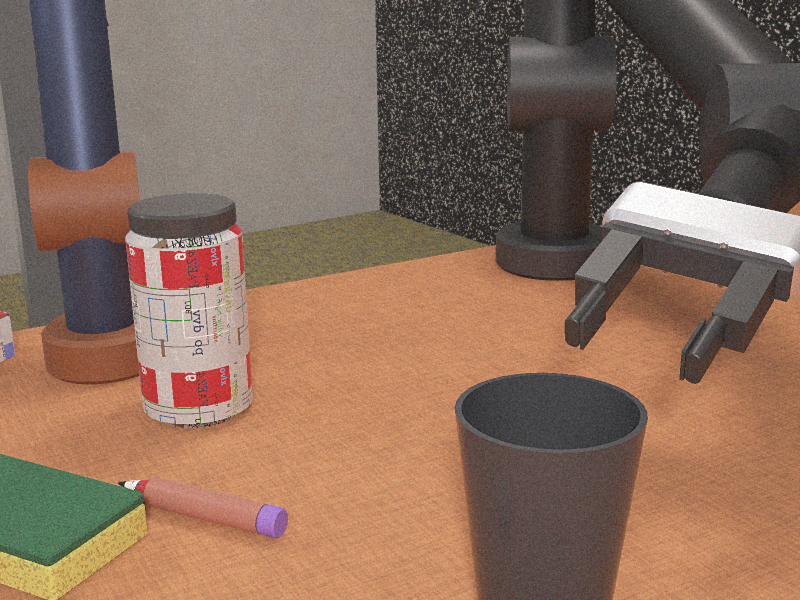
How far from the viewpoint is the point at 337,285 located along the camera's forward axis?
3.268ft

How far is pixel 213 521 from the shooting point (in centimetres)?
57.0

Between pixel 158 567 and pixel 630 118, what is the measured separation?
307.1 cm

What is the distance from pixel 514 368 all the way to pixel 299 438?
0.194m

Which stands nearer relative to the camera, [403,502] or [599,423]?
[599,423]

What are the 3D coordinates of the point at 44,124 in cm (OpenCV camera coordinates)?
(-26.0, -12.8, 74.4)

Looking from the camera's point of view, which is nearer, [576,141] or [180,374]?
[180,374]

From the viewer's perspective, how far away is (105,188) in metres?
0.737

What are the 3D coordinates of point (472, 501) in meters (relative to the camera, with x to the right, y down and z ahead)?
(0.032, 0.088, 0.443)

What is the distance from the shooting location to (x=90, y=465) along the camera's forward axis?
64.5 centimetres

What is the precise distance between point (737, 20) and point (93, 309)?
52.8 centimetres

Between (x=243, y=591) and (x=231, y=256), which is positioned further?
(x=231, y=256)

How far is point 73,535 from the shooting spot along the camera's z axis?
1.690 feet

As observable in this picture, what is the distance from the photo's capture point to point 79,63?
731 mm

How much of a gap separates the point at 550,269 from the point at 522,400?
523mm

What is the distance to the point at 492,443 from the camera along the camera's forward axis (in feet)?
1.365

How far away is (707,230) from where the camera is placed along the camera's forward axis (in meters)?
0.599

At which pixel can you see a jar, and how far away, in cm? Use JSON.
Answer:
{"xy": [189, 309], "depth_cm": 66.1}
